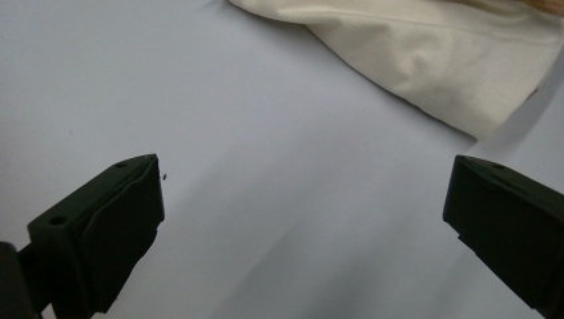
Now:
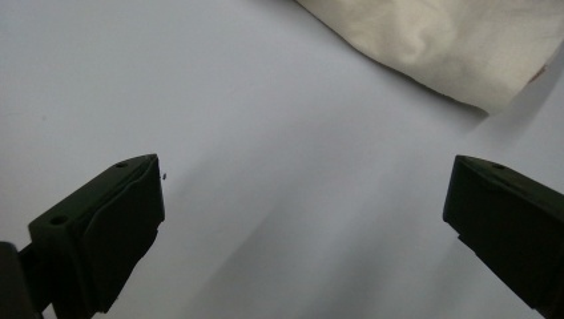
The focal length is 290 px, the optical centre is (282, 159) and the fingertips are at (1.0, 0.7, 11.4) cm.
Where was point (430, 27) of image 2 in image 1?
[422, 56]
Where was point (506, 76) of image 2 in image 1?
[490, 109]
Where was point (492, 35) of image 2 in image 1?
[480, 70]
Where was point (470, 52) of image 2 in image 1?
[458, 84]
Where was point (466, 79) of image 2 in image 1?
[454, 108]
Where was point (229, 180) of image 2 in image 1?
[233, 187]
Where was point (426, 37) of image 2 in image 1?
[417, 65]
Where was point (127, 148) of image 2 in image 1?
[131, 151]
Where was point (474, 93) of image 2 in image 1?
[462, 121]
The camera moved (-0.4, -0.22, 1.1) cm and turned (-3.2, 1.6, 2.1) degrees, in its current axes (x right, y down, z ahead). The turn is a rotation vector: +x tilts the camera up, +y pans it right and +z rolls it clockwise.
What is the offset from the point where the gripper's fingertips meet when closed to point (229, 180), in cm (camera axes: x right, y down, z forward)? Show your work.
Same point in image 1: (233, 187)
Lens distortion: small
Corrected for the turn = (233, 187) rotated by (3.2, -1.6, -2.1) degrees = (226, 173)
Parallax in y = 173 - 180 = -7 px, too small to triangulate
Estimated depth: about 14.1 cm
Right of the camera = (x - centre x) * depth / focal length = (229 - 282) * 14.1 / 290 = -2.6 cm
Down from the camera = (y - centre y) * depth / focal length = (180 - 159) * 14.1 / 290 = 1.0 cm
From the fingertips = (right, down, depth) - fingertips = (-2.6, 1.0, 14.1) - (1.0, 0.7, 11.4) = (-3.6, 0.3, 2.7) cm
Between the fingers? no
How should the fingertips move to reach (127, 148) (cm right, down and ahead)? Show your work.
Same point in image 1: (131, 151)
Lens distortion: small
Corrected for the turn = (131, 151) rotated by (3.2, -1.6, -2.1) degrees = (120, 140)
Parallax in y = 140 - 148 = -8 px, too small to triangulate
Estimated depth: about 15.3 cm
Right of the camera = (x - centre x) * depth / focal length = (127 - 282) * 15.3 / 290 = -8.2 cm
Down from the camera = (y - centre y) * depth / focal length = (148 - 159) * 15.3 / 290 = -0.6 cm
From the fingertips = (right, down, depth) - fingertips = (-8.2, -0.6, 15.3) - (1.0, 0.7, 11.4) = (-9.2, -1.3, 3.9) cm
Between the fingers? no
